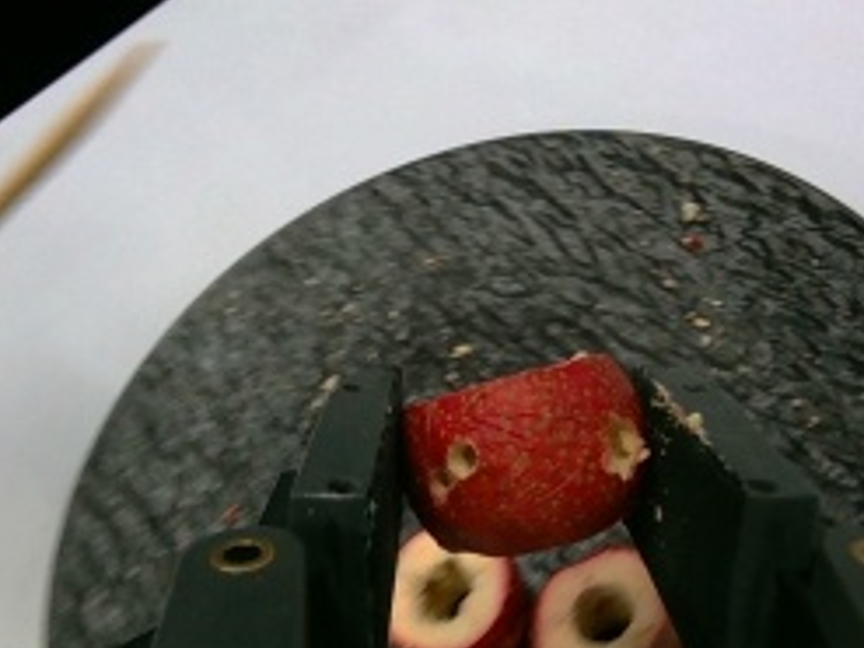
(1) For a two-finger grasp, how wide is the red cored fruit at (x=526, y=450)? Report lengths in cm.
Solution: 2.0
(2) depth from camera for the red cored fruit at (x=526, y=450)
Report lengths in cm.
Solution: 8.7
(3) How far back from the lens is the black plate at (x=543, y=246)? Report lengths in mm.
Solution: 211
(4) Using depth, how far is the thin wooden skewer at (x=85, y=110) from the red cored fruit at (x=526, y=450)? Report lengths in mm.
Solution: 425
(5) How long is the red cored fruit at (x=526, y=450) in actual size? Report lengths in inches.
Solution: 1.1
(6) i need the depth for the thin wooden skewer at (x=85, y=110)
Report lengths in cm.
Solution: 42.1
